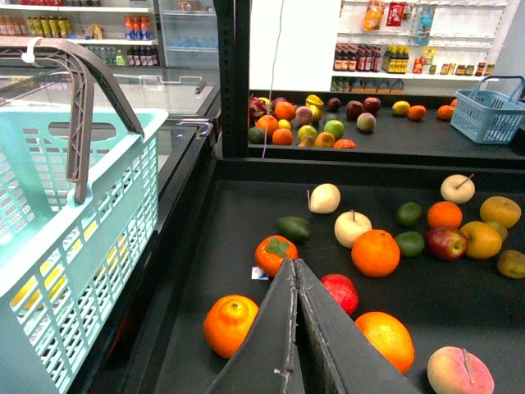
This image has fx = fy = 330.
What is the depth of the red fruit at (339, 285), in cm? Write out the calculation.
Actual size ≈ 7.1 cm
Edges: (331, 274), (356, 307)
Size in pixels = sqrt((356 - 331)^2 + (307 - 274)^2) = 41 px
Depth = focal length * actual size / size in pixels = 330 * 7.1 / 41 = 57.1 cm
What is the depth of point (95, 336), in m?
0.363
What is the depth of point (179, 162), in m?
0.792
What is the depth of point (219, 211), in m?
0.881
